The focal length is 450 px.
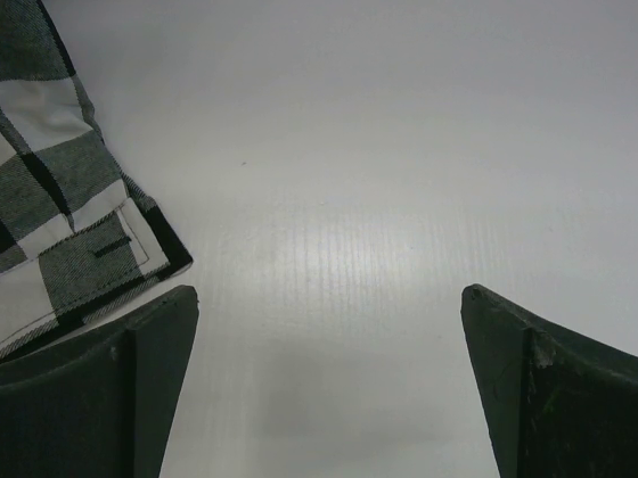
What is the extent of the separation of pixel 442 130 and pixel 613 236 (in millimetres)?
115

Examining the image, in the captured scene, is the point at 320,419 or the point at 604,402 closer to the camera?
the point at 604,402

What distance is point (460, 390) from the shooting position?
0.684ft

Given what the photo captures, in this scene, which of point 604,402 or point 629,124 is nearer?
point 604,402

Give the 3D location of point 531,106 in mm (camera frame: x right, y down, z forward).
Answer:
(136, -85, 281)

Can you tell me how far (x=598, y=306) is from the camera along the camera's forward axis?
0.755ft

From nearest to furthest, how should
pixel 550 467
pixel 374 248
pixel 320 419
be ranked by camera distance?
pixel 550 467
pixel 320 419
pixel 374 248

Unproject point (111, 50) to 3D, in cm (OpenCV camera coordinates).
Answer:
(-12.5, -11.4, 27.3)

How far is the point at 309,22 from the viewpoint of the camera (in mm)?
294

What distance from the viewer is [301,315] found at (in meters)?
0.218

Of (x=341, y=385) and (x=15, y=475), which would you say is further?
(x=341, y=385)

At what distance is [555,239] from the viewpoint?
244 millimetres

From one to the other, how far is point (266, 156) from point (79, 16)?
154mm

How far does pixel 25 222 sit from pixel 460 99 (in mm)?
250

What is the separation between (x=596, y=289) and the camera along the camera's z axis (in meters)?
0.234

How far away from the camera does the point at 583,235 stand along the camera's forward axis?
247 millimetres

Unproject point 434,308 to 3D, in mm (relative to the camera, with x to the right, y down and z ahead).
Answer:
(58, 35, 224)

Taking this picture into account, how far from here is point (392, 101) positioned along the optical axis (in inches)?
10.77

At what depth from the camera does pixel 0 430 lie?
2.48 inches

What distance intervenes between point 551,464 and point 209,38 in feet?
0.932

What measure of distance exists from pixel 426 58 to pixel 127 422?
0.894 feet

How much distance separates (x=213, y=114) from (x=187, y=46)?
0.179ft

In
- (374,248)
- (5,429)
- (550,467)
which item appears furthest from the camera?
(374,248)
